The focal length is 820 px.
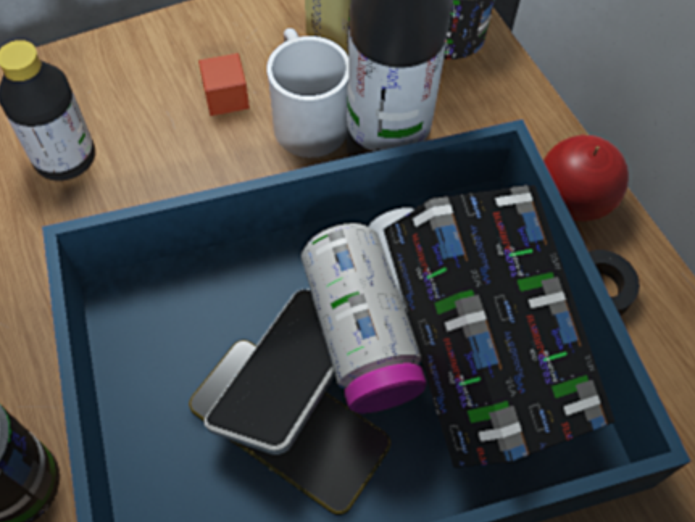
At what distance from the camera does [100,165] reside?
75.4cm

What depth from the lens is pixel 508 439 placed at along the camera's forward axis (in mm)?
524

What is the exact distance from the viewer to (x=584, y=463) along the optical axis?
628mm

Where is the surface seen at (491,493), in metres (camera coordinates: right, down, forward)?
(0.106, 0.173, 0.616)

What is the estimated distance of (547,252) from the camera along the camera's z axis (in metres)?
0.586

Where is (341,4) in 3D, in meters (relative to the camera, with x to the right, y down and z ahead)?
(-0.006, -0.237, 0.754)

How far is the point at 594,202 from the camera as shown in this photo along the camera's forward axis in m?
0.685

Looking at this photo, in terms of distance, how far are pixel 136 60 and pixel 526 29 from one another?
1.878 feet

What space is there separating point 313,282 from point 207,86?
0.252 meters

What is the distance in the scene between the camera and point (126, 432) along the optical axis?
63.2cm

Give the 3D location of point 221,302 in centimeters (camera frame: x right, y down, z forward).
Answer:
(-10.5, 3.4, 68.6)

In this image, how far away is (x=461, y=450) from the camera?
56.0 centimetres

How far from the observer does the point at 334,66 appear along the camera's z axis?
0.740m

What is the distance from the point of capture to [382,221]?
2.172 feet

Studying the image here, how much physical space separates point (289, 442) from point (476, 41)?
44.4 centimetres
